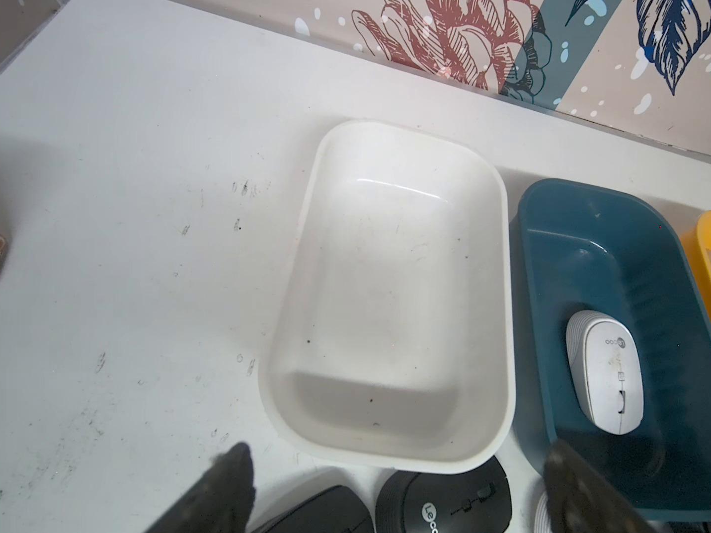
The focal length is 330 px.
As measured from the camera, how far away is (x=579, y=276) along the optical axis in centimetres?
32.1

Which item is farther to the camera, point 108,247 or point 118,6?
point 118,6

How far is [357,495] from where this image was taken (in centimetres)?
22.3

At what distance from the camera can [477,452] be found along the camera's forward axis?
19.4 centimetres

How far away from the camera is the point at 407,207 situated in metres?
0.333

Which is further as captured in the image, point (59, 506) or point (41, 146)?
point (41, 146)

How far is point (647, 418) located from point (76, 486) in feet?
1.401

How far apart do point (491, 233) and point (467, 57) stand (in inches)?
11.30

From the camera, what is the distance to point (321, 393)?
25.7 centimetres

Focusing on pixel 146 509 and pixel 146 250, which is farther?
pixel 146 250

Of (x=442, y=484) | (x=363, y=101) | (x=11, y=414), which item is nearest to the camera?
(x=442, y=484)

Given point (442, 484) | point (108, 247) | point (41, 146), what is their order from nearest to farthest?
point (442, 484), point (108, 247), point (41, 146)

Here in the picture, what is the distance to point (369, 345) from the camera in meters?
0.275

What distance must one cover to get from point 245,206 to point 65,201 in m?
0.136

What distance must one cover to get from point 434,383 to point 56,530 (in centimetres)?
24.9

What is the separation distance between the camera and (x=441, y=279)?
1.001ft

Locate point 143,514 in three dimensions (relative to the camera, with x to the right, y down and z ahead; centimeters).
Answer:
(-12.8, 14.3, 22.4)

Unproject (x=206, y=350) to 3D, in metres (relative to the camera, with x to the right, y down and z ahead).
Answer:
(-0.109, 0.059, 0.266)

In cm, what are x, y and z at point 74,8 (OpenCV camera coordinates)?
(-29.5, -25.7, 39.7)

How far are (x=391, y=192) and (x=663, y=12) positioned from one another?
0.381 m

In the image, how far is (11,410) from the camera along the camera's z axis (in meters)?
0.242

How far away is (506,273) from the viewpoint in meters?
0.241

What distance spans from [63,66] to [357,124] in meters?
0.299
